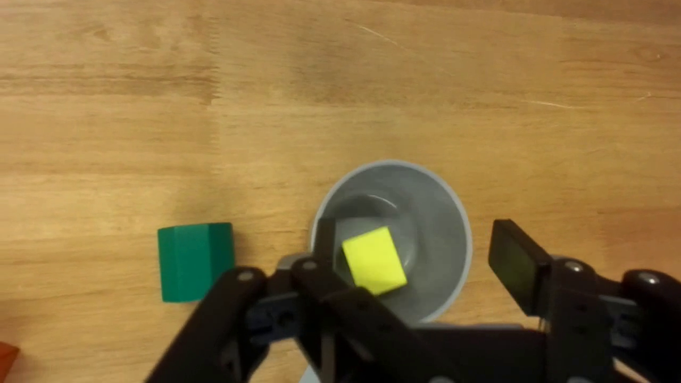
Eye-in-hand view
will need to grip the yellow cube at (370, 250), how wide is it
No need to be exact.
0.03 meters or so.
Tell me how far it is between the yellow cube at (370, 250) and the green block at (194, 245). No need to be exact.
0.09 meters
